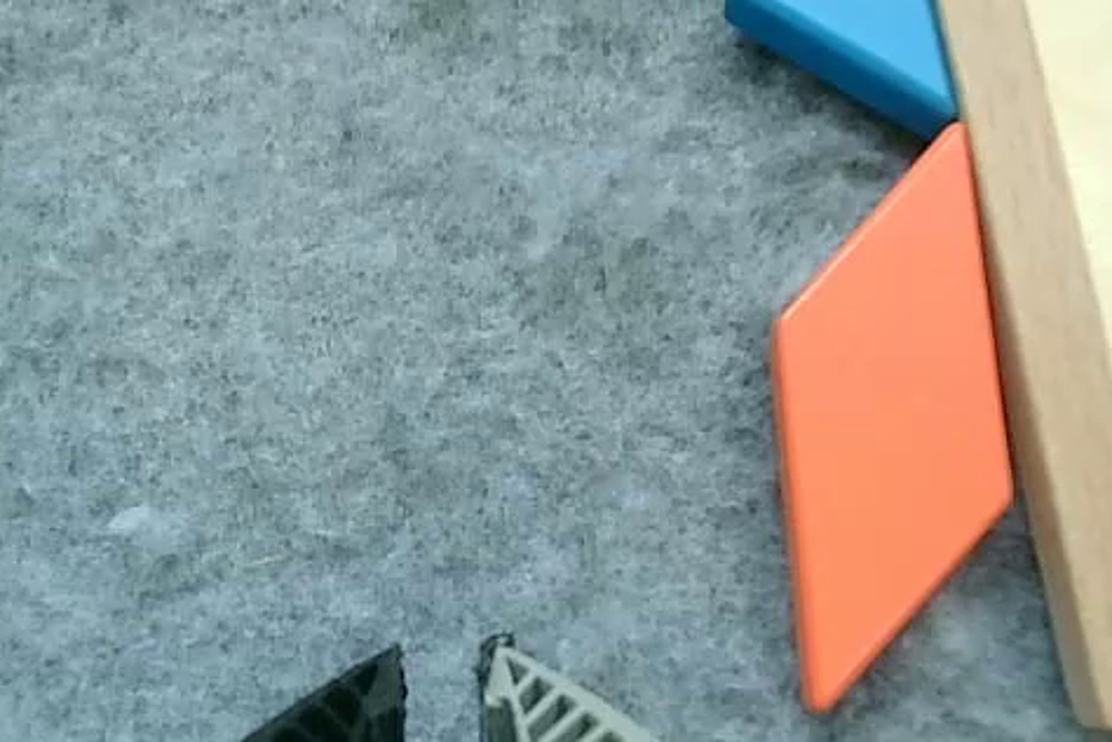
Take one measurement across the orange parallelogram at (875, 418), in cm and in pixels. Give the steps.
Actual size ≈ 2.5 cm
Edge pixels: (779, 428), (999, 407)
Size in the image = √((999 - 779)² + (428 - 407)²) = 221 px
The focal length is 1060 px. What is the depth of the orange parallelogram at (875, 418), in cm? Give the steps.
Distance = focal length · actual size / size in the image = 1060 · 2.5 / 221 = 12.0 cm
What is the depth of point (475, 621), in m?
0.144
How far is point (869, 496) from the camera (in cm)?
12.7
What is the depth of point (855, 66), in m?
0.136
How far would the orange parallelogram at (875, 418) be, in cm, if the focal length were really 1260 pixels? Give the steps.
Distance = focal length · actual size / size in the image = 1260 · 2.5 / 221 = 14.3 cm
